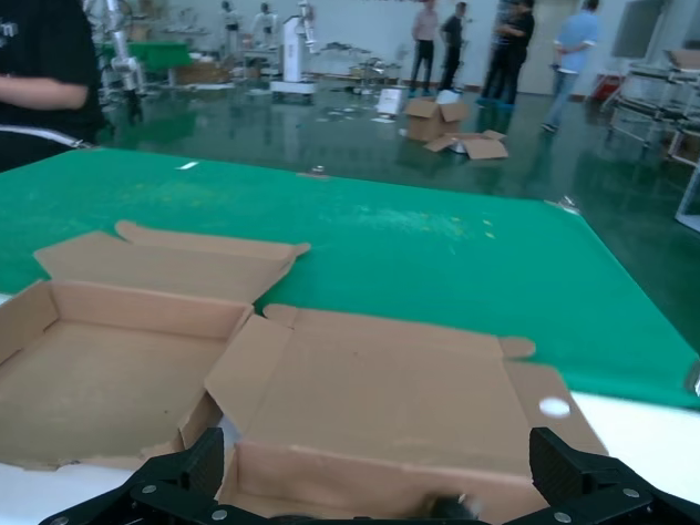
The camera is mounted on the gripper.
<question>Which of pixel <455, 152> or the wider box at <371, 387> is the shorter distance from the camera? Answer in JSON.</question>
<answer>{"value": "wider box at <371, 387>"}</answer>
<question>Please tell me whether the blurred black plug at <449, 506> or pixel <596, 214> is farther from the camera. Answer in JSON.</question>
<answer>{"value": "pixel <596, 214>"}</answer>
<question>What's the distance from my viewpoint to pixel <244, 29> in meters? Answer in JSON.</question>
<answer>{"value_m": 6.388}</answer>
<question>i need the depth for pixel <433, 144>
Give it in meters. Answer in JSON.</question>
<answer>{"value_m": 3.845}</answer>
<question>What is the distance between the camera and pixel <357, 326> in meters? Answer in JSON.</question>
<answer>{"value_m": 0.496}</answer>
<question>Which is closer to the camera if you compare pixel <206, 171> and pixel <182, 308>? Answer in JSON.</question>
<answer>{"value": "pixel <182, 308>"}</answer>
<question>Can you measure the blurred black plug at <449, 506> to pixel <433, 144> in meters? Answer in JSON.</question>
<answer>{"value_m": 3.811}</answer>
